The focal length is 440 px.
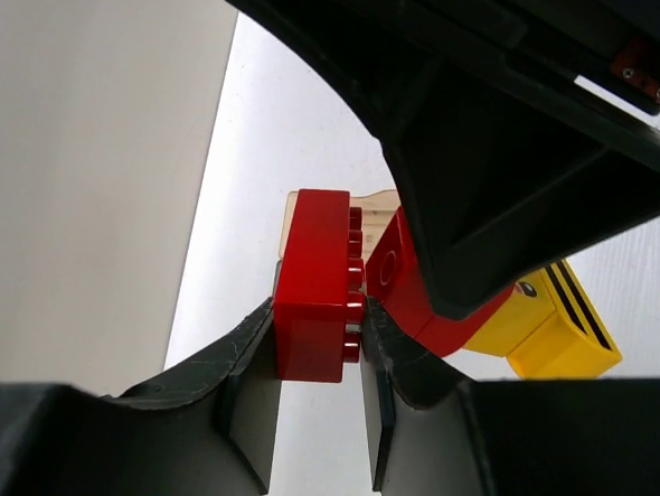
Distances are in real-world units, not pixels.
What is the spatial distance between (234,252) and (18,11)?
1.178 feet

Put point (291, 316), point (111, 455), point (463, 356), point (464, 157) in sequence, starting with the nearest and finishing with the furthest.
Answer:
point (111, 455), point (464, 157), point (291, 316), point (463, 356)

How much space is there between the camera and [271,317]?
0.400 feet

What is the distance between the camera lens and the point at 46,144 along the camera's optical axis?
1.657 ft

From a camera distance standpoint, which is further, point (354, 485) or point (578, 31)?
point (354, 485)

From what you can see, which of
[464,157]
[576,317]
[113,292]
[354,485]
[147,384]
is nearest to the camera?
[147,384]

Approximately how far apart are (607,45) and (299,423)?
0.516 m

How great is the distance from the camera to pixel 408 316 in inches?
5.97

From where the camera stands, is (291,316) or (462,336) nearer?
(291,316)

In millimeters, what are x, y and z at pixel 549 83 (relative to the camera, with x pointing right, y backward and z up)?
(38, -76, 29)

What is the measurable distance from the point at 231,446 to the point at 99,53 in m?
0.605

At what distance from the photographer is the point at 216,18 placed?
0.687m

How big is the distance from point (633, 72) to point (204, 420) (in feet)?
0.327

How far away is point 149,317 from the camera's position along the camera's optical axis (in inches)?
25.06

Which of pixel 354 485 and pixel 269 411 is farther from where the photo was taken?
pixel 354 485

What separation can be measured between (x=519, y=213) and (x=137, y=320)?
61.7cm

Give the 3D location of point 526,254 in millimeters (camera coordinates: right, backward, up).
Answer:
(54, -118, -2)

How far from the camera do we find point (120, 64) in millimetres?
568

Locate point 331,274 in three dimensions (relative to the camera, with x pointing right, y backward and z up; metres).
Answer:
(0.001, -0.127, -0.008)

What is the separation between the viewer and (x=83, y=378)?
563mm

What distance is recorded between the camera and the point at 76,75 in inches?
20.70

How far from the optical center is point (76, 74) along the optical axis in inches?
20.70

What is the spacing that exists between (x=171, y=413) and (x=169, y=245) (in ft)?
2.108
